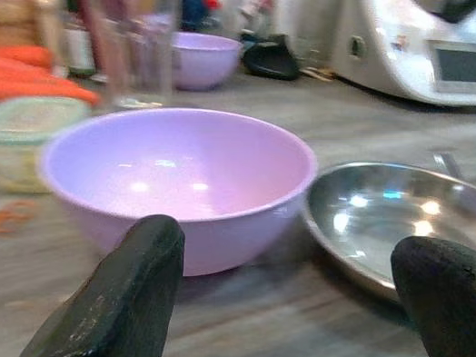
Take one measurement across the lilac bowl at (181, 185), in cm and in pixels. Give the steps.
Actual span: about 12.8 cm
Opposite edges: (43, 149), (294, 216)
Span in the image = sqrt((294 - 43)^2 + (216 - 149)^2) = 260 px
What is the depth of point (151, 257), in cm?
7.6
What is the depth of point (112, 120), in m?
0.23
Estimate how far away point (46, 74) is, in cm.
41.4
